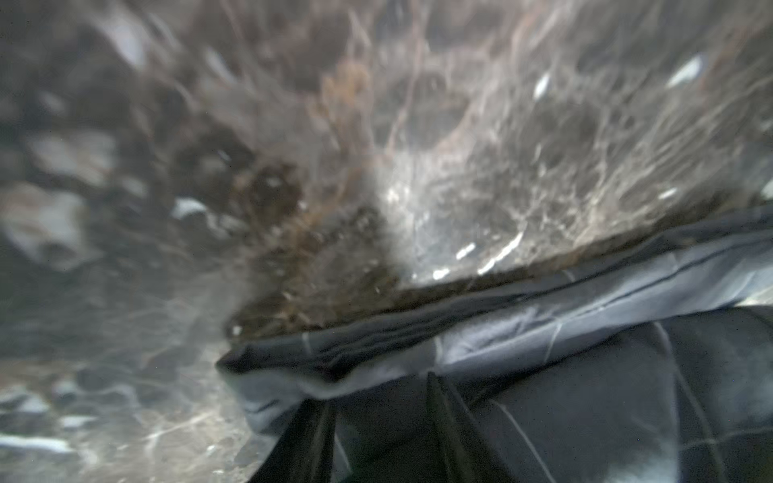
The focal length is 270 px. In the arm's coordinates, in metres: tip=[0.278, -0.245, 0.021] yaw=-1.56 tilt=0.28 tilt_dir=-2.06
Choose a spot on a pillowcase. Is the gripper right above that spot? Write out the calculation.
Pillowcase: pixel (501, 334)
Where the gripper would land: (377, 372)
Offset right in the image ≈ 0.043 m
Offset up in the image ≈ 0.016 m
Image right, in the arm's axes = (cos(yaw), sin(yaw)) = (cos(-1.56), sin(-1.56)) = (0.011, -1.000)
Image up, in the arm's axes = (-sin(yaw), cos(yaw)) = (1.000, 0.011)
Move = offset right × image right + offset up × image up = 0.043 × (0.011, -1.000) + 0.016 × (1.000, 0.011) = (0.016, -0.043) m
New position = tip + move = (0.278, -0.245) + (0.016, -0.043) = (0.294, -0.288) m
Distance to move = √(0.016² + (-0.043)²) = 0.046 m
Lined up (within 0.02 m)? 0.046 ≥ 0.02, so no
